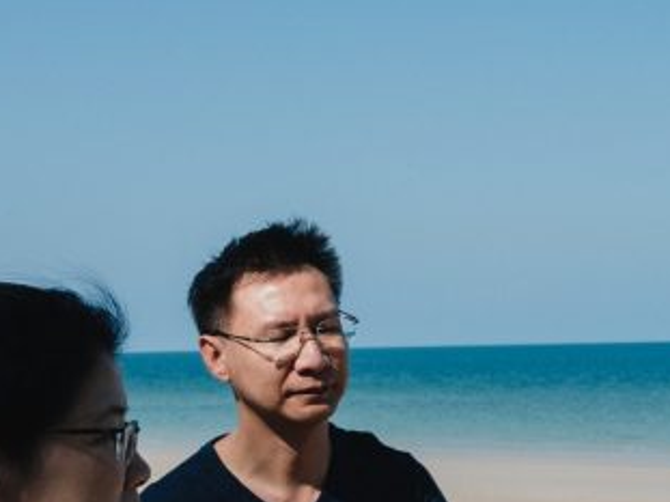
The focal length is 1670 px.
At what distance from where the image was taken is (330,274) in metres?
3.57

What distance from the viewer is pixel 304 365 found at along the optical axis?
3314 mm

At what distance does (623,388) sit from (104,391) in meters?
51.9

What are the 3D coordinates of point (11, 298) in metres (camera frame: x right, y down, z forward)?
(-0.31, 0.05, 1.70)

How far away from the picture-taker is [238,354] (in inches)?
134

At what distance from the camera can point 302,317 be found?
3.40m

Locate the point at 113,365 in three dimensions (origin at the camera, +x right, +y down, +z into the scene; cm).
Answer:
(-23, 12, 177)

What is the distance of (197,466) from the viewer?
3.30m

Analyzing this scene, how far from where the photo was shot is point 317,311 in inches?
135

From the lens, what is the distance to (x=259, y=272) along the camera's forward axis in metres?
3.47

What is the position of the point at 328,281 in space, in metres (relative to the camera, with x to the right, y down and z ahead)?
(-0.01, 0.06, 3.53)

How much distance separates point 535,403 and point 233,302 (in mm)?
46189

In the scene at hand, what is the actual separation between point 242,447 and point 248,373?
15cm

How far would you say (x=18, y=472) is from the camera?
167 cm

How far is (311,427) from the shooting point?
10.9 feet
